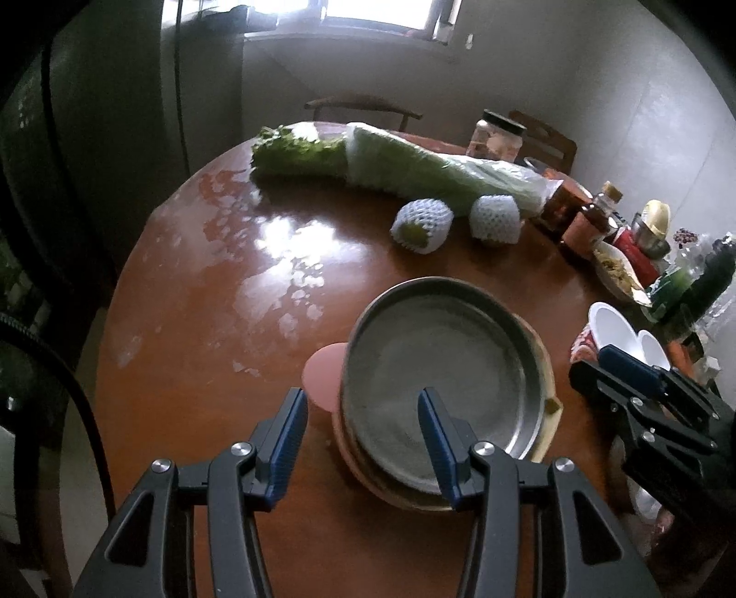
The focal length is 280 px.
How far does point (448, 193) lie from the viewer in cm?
30.9

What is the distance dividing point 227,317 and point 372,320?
119 mm

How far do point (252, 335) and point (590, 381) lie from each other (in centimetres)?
23.0

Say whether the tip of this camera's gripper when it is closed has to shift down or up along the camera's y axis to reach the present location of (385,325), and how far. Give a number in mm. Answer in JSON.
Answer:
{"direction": "up", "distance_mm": 32}

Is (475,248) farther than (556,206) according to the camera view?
No

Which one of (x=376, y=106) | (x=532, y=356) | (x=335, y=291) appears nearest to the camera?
(x=532, y=356)

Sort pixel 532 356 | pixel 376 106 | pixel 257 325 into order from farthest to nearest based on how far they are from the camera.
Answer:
pixel 376 106 → pixel 257 325 → pixel 532 356

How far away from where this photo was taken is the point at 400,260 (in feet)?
0.917

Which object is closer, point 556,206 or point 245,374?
point 245,374

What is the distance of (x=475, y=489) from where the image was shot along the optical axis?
6.4 centimetres

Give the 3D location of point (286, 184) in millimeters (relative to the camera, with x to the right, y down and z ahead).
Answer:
(-103, -180, 331)

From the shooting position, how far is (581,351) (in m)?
0.223

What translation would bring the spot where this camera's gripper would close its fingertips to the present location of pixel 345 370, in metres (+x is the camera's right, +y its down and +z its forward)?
(-0.010, -0.009, 0.012)

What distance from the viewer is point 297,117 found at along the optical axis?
3.205ft

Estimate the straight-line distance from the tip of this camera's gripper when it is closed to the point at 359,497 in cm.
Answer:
7.8

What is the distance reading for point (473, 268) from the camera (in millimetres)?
295

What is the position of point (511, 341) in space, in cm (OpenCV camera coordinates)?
(10.6, 1.5, 18.5)

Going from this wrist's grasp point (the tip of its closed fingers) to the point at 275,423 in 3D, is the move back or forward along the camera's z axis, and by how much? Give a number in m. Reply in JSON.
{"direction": "back", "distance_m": 0.039}

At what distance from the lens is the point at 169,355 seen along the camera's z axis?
0.584ft

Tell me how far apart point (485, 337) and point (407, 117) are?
47.22 inches

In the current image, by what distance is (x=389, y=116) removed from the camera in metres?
0.987

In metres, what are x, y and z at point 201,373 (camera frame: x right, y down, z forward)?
(-0.118, 0.038, 0.177)

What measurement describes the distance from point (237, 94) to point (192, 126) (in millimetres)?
427

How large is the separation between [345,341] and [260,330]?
0.067m

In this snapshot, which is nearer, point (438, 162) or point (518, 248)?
point (438, 162)

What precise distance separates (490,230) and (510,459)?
0.280 metres

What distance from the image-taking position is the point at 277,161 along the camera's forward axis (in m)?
0.301
